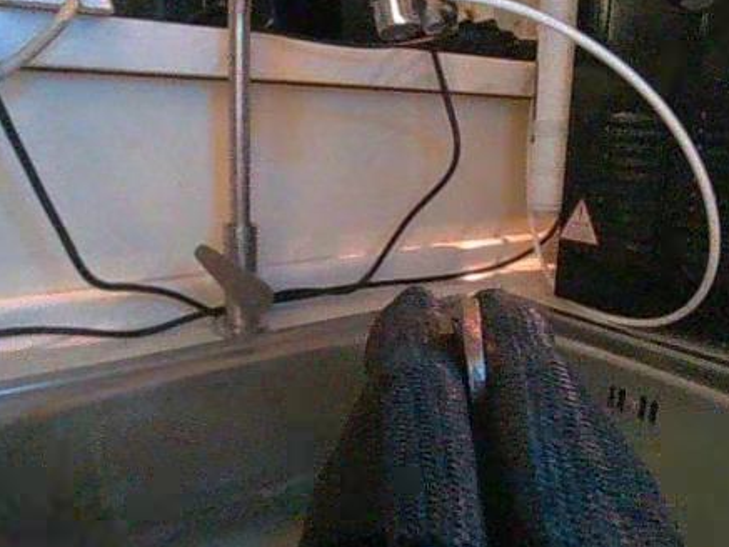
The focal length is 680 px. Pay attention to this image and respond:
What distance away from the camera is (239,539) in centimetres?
55.0

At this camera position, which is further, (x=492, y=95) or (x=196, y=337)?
(x=492, y=95)

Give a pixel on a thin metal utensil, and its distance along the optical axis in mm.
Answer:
(471, 356), 78 mm

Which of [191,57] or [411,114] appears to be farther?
[411,114]

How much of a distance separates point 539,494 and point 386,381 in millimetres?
21

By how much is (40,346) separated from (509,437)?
21.15 inches

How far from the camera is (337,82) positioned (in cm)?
61.5

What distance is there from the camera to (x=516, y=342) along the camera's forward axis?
8.0cm

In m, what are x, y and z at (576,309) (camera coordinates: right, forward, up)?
(0.212, 0.665, -0.038)

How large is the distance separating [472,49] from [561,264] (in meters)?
0.25

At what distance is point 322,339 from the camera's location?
0.58 meters

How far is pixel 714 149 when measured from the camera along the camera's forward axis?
1.756 ft

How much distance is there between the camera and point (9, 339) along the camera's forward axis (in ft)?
1.71

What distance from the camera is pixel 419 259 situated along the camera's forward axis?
0.76 m

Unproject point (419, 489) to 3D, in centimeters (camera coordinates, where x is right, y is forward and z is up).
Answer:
(0.5, 5.9, -1.9)

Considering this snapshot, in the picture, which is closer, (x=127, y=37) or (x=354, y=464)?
(x=354, y=464)

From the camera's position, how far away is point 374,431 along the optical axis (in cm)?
6.7

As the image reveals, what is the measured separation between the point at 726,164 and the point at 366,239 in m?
0.35
